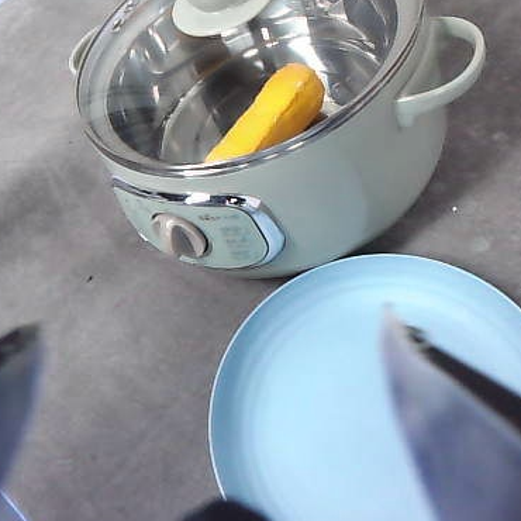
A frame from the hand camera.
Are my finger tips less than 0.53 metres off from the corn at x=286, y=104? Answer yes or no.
Yes

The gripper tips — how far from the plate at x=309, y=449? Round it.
I estimate 11 inches.

